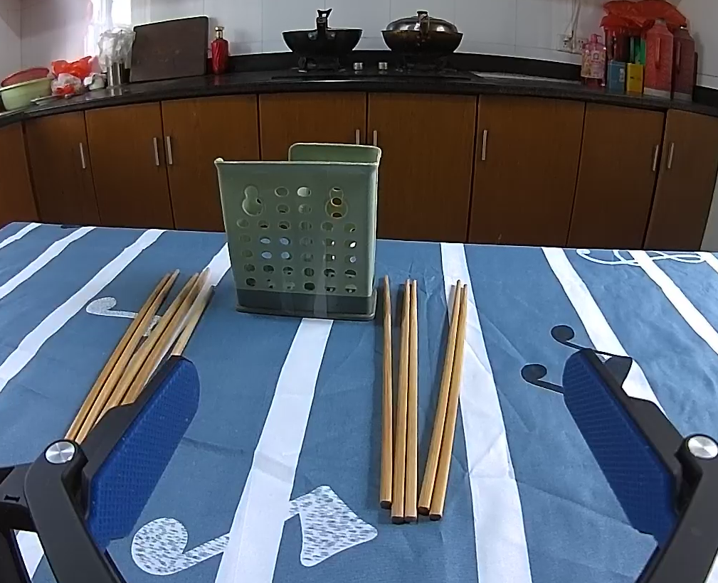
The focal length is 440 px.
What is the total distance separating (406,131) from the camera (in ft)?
4.58

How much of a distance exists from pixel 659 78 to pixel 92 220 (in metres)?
2.50

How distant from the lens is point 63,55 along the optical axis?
1.74 metres

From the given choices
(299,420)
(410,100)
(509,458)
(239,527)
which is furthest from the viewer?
(410,100)

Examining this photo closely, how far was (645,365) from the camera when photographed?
1.029ft

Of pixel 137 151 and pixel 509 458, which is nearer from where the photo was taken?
pixel 509 458

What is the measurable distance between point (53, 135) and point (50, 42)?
891 mm

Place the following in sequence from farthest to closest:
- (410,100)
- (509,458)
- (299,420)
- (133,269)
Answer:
(410,100) > (133,269) > (299,420) > (509,458)

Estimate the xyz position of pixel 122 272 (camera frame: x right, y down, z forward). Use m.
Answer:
(-0.274, -0.014, 0.456)

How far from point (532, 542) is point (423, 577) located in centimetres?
6.2

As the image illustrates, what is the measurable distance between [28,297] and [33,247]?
0.514 feet

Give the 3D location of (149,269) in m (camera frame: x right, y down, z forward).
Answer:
(-0.240, -0.019, 0.462)

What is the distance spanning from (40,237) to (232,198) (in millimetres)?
423

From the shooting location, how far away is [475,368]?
0.33 meters

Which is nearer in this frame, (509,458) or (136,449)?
(136,449)

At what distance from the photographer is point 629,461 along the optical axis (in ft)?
0.24

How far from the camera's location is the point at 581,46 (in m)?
1.66

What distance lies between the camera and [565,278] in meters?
0.45

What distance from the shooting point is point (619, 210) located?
59.01 inches

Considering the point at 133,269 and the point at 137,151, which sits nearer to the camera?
the point at 133,269

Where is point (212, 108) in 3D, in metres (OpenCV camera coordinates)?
(-0.519, -0.620, 1.372)

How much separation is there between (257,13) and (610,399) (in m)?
2.10

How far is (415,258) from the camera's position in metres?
0.50
